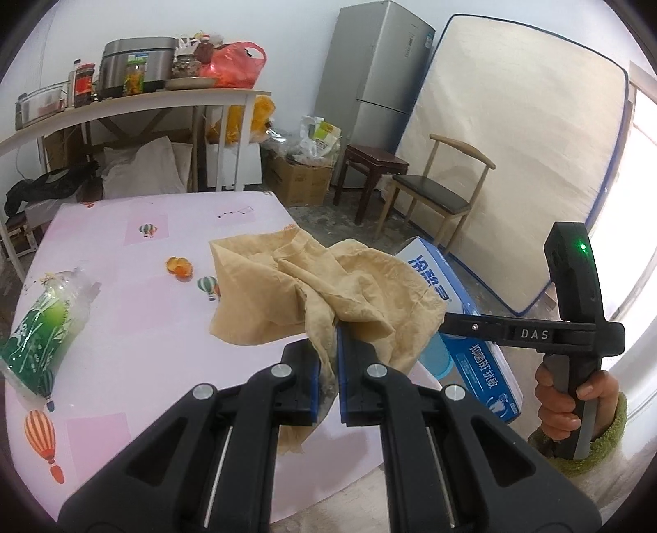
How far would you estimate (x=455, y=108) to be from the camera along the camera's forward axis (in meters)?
1.322

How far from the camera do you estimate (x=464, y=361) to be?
193 mm

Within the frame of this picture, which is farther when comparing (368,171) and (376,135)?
(376,135)

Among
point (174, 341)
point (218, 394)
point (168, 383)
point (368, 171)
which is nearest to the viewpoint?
point (218, 394)

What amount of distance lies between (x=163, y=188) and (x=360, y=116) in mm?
1367

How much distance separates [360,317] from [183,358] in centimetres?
23.6

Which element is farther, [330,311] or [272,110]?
[272,110]

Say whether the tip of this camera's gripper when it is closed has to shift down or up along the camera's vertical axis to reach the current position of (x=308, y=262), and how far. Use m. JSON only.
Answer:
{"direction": "up", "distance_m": 0.034}

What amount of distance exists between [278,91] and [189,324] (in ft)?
6.868

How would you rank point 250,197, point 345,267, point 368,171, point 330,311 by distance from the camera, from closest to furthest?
1. point 330,311
2. point 345,267
3. point 250,197
4. point 368,171

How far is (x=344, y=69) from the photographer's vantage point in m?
1.531

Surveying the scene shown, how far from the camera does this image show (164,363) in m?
0.221

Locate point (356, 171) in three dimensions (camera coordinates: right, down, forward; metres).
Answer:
(0.193, -0.657, 1.765)

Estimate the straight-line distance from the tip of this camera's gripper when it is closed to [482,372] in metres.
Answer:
0.155

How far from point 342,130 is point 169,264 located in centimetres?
174.1

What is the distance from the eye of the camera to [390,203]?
1.344 m

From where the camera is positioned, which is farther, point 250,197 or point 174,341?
point 250,197

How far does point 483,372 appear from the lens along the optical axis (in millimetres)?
175

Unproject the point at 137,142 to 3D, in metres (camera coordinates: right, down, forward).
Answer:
(-1.112, -0.684, 1.018)

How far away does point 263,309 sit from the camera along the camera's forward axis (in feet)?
0.370

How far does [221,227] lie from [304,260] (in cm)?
37.8

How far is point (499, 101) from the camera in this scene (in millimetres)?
1062

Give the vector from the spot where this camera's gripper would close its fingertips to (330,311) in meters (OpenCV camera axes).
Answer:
(0.001, -0.013, -0.025)

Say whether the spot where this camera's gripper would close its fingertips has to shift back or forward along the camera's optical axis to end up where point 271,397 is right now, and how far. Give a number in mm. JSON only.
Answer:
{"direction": "back", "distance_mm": 68}

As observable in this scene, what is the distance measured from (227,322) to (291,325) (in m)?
0.034

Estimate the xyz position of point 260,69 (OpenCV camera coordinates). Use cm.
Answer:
(-26.7, -74.5, 74.1)

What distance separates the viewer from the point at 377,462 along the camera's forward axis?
19.1 cm
